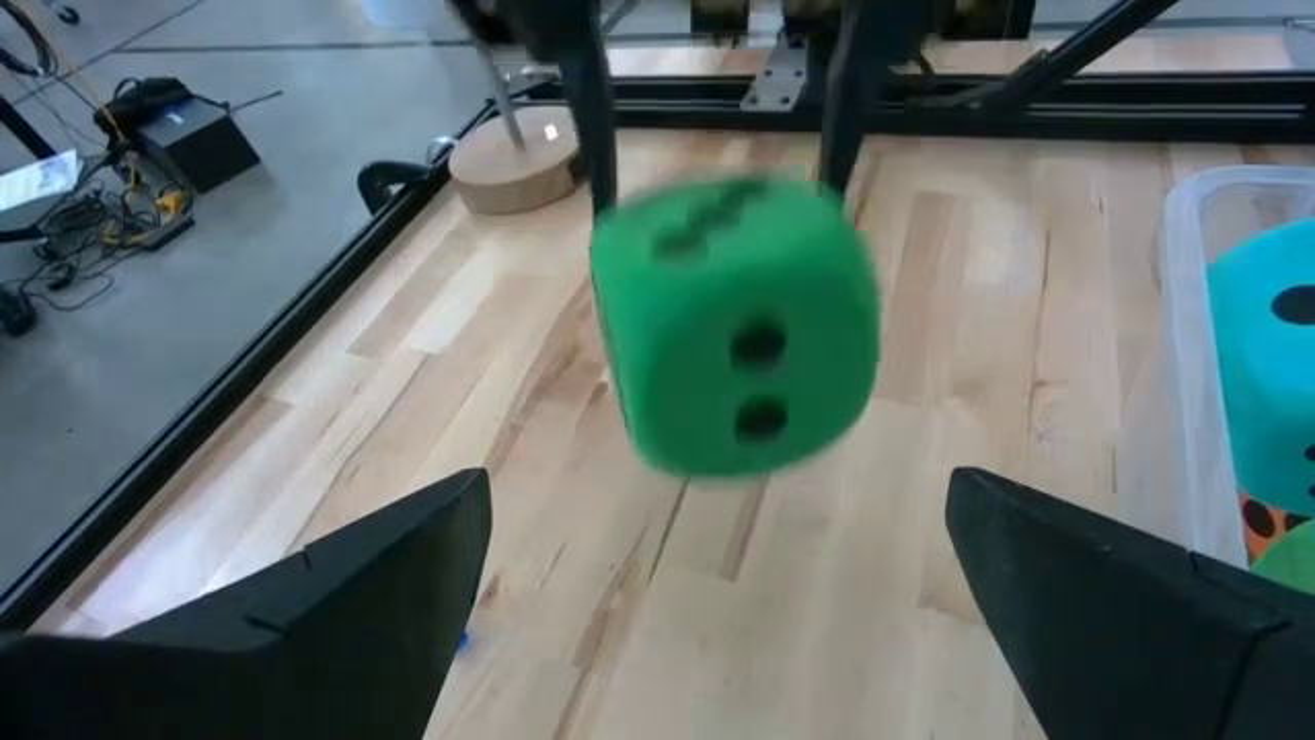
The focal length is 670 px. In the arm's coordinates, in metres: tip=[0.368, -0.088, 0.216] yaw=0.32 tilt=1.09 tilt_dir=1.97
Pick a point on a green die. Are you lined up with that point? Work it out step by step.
Green die: pixel (732, 266)
Going straight down, the gripper lands: below the image
Error right in the image ≈ 0.005 m
Error up in the image ≈ 0.078 m
Image right, in the arm's axes = (cos(yaw), sin(yaw)) = (cos(0.32), sin(0.32)) = (0.949, 0.315)
Image up, in the arm's axes = (-sin(yaw), cos(yaw)) = (-0.315, 0.949)
Move = error right × image right + error up × image up = 0.005 × (0.949, 0.315) + 0.078 × (-0.315, 0.949) = (-0.020, 0.076) m
New position = tip + move = (0.368, -0.088) + (-0.020, 0.076) = (0.348, -0.012) m
Length of the move = √((-0.020)² + 0.076²) = 0.079 m
Lined up (within 0.02 m)? 0.079 ≥ 0.02, so no
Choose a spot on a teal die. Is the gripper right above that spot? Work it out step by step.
Teal die: pixel (1262, 276)
Going straight down, the gripper lands: below the image
Error right in the image ≈ 0.182 m
Error up in the image ≈ 0.114 m
Image right, in the arm's axes = (cos(yaw), sin(yaw)) = (cos(0.32), sin(0.32)) = (0.949, 0.315)
Image up, in the arm's axes = (-sin(yaw), cos(yaw)) = (-0.315, 0.949)
Move = error right × image right + error up × image up = 0.182 × (0.949, 0.315) + 0.114 × (-0.315, 0.949) = (0.137, 0.166) m
New position = tip + move = (0.368, -0.088) + (0.137, 0.166) = (0.505, 0.078) m
Length of the move = √(0.137² + 0.166²) = 0.215 m
Lined up (within 0.02 m)? 0.215 ≥ 0.02, so no
